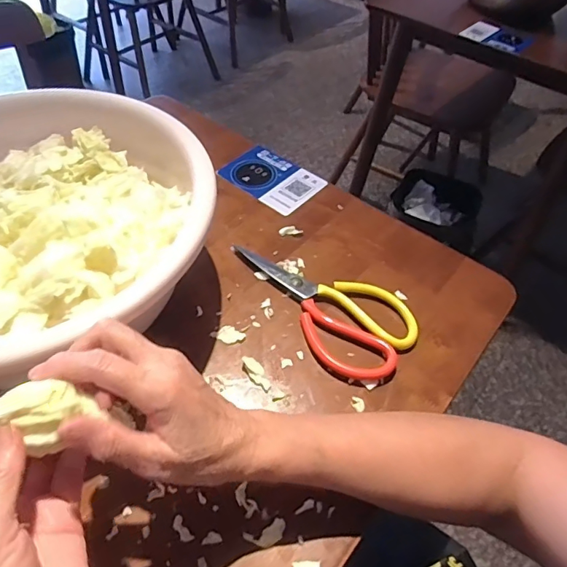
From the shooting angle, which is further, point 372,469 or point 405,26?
point 405,26

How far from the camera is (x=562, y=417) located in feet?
4.26

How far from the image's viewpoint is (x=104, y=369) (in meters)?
0.27

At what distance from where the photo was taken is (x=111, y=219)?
0.40 m

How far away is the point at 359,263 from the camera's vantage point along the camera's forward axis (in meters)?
0.54

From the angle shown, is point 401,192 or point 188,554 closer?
point 188,554

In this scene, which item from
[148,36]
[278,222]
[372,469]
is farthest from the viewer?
[148,36]

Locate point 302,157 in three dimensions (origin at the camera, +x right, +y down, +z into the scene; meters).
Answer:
(0.079, -0.523, 1.955)

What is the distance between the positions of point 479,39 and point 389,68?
0.971 ft

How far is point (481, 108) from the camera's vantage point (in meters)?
1.66

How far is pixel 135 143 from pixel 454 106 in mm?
1467

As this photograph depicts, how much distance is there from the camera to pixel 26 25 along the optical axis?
5.942 ft

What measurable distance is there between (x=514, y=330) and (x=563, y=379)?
0.602 feet

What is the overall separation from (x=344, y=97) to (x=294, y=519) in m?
2.31

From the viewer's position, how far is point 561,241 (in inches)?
58.81

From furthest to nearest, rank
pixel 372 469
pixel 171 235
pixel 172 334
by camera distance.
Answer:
pixel 172 334 → pixel 171 235 → pixel 372 469

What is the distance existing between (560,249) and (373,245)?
121.4 cm

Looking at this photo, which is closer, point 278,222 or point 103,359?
point 103,359

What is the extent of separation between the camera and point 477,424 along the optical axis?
0.37 m

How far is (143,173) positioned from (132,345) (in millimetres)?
278

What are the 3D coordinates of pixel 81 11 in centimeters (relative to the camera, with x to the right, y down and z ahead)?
(-105.2, -141.6, 237.1)

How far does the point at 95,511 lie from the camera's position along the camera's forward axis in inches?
14.32

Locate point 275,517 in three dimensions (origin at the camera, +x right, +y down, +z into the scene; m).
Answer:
(-0.006, 0.175, 0.367)
